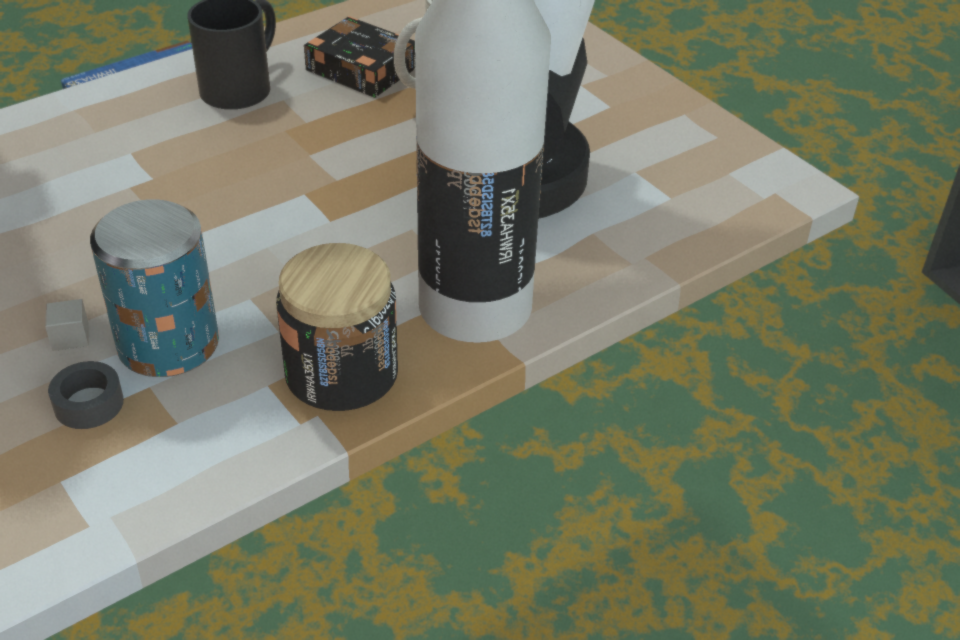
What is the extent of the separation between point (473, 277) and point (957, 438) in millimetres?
1431

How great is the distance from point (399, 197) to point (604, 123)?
0.220 m

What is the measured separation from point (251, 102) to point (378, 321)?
1.345ft

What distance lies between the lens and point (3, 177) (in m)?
1.050

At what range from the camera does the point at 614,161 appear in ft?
3.573

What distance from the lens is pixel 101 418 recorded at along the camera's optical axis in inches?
33.02

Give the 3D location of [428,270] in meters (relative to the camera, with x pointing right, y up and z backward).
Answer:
(-0.038, 0.036, -0.888)

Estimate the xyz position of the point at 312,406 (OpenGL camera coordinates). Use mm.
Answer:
(-117, -60, -852)

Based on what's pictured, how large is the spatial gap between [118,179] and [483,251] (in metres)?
0.379

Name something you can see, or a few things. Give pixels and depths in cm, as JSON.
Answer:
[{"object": "can", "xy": [156, 287], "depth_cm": 81.7}]

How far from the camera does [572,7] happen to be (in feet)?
2.999

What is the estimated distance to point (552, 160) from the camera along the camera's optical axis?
1027 millimetres

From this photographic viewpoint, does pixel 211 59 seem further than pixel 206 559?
No

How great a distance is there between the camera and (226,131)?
110.9cm

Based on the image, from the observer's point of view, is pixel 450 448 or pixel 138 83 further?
pixel 450 448

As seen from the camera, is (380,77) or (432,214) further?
(380,77)

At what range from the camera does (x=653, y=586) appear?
180.0 cm

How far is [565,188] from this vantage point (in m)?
1.013
